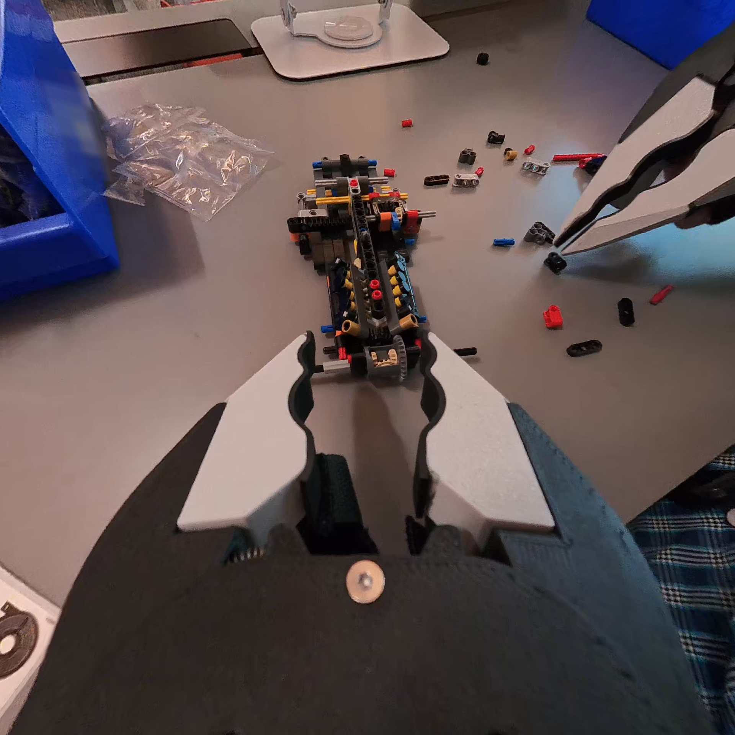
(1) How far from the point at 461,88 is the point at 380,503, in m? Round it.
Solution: about 0.45 meters
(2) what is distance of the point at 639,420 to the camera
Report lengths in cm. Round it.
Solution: about 19 centimeters
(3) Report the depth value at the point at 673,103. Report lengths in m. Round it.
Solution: about 0.18 meters
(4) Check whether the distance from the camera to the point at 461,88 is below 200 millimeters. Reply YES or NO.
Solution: NO
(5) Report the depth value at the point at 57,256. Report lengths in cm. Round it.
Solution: about 19 centimeters
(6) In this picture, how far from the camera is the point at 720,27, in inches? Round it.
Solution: about 13 inches
